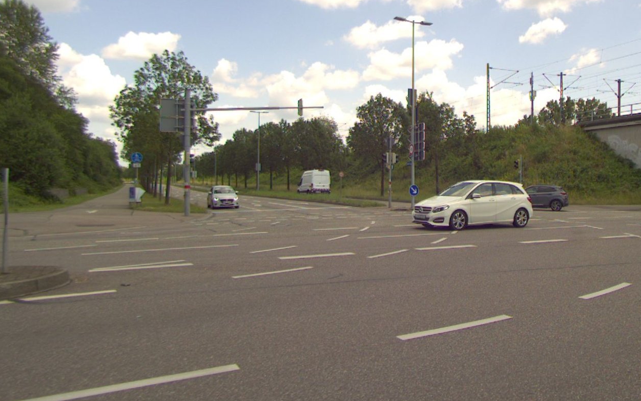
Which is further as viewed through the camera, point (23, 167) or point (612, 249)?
point (23, 167)

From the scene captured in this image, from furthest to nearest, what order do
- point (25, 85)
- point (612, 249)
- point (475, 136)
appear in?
1. point (475, 136)
2. point (25, 85)
3. point (612, 249)

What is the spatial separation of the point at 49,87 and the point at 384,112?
31145 millimetres

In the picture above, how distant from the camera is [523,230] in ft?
46.3

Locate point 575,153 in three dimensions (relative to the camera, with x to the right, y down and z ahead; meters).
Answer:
(21.58, -3.81, 40.18)

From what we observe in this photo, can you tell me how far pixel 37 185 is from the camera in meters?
36.2

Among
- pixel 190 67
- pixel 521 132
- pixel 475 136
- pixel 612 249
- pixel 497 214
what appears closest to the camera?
pixel 612 249

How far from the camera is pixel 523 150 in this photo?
45321mm

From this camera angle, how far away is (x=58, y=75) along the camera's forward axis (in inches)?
1927

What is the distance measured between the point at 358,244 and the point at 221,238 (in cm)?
392

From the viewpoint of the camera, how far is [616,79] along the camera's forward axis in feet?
207

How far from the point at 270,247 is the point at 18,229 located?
1094 cm

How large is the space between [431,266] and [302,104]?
69.5ft

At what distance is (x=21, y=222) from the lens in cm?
1941

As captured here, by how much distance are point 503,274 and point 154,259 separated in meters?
5.87

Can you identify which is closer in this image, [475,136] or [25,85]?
[25,85]

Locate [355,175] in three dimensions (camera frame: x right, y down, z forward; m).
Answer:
(5.64, -3.79, 78.63)

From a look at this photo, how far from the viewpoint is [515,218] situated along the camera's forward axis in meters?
16.4

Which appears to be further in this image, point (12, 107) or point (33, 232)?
point (12, 107)

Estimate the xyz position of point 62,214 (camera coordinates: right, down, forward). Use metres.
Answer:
(-10.62, 0.52, 22.78)

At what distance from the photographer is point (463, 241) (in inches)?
442

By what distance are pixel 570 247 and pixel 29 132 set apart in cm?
3564

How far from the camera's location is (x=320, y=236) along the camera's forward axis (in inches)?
516
